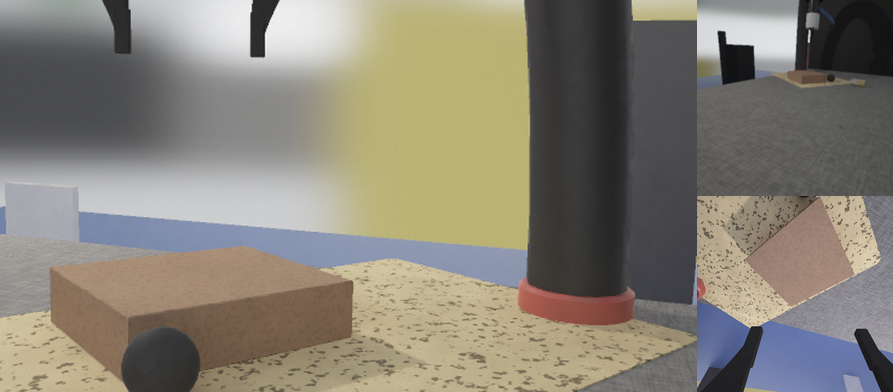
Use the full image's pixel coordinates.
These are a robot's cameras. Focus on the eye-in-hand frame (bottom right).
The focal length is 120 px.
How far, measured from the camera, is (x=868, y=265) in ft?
0.83

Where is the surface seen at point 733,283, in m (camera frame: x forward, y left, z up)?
(0.296, 0.155, 0.027)

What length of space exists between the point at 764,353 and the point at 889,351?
6.778ft

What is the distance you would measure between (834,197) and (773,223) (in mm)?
111

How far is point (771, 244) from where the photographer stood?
0.20 m

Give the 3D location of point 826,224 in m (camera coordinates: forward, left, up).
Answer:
(0.175, -0.048, 0.106)

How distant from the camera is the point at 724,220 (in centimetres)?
21.3

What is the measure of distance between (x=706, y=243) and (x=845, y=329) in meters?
0.45

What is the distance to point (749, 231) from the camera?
222 millimetres

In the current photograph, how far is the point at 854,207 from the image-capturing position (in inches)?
7.61

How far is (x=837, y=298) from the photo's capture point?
0.32 meters

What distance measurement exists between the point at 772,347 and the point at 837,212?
83.27 inches

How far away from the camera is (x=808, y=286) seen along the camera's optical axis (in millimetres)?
246

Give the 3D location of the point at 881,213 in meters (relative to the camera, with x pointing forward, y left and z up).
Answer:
(0.197, -0.149, 0.139)

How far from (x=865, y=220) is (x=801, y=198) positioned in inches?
4.65

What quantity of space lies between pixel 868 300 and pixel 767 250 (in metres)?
0.29

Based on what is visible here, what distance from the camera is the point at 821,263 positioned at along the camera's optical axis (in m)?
0.21

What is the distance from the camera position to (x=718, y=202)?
197mm
